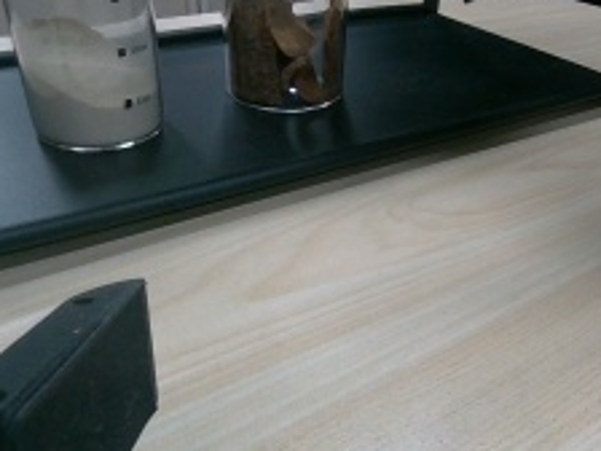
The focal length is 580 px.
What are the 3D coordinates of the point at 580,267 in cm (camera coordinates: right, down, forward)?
(10.7, 1.6, 21.3)

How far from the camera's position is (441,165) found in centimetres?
28.2

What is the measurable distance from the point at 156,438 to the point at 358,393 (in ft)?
0.181

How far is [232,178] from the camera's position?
0.779ft

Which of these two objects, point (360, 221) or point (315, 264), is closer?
point (315, 264)

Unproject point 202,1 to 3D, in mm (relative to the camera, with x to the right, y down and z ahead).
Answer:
(-266, -618, 1677)

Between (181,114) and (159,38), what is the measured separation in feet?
0.371

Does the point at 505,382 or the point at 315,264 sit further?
the point at 315,264

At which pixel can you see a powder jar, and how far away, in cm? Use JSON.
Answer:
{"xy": [79, 44], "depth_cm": 23.9}

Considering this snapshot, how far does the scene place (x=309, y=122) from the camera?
30.1 centimetres

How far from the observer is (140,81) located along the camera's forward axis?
0.850ft

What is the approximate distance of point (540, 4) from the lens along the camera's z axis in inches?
23.05

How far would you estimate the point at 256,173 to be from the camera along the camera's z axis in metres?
0.242

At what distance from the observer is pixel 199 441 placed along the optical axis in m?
0.149

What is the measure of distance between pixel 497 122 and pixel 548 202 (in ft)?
0.217

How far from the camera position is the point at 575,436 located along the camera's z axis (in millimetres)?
149

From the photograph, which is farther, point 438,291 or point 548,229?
point 548,229

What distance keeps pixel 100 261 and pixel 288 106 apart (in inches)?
5.36
